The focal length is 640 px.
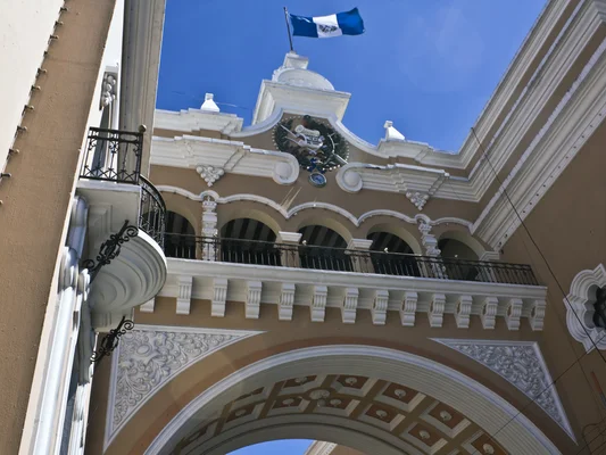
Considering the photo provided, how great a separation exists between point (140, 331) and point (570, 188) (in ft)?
24.5

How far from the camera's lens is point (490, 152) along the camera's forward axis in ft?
43.5

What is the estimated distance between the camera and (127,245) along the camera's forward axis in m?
5.54

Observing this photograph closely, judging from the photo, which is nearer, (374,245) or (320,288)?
(320,288)

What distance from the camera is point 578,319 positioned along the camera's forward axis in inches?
410

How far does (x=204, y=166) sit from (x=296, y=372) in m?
4.37

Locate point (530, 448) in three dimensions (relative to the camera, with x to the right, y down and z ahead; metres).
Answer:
(3.55, 3.45, 10.05)

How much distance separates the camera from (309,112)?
14019 millimetres

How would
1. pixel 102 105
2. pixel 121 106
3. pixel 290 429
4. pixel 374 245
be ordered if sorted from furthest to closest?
pixel 374 245 > pixel 290 429 > pixel 121 106 > pixel 102 105

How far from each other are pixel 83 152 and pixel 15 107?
2.23ft

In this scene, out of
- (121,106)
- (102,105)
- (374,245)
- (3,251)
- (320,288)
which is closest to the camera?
(3,251)

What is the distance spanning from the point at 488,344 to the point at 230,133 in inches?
251

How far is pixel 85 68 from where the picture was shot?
5.17 m

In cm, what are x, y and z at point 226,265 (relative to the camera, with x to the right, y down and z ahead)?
(-115, 57, 961)

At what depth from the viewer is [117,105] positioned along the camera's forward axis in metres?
7.72

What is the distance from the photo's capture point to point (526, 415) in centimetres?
1017

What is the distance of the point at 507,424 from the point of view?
33.3 feet

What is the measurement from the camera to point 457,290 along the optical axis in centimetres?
1074

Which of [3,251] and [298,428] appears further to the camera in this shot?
[298,428]

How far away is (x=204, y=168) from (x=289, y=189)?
170 centimetres

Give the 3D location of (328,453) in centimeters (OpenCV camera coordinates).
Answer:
(77, 694, 1972)

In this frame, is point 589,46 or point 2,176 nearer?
point 2,176

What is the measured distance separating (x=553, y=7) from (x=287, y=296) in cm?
751
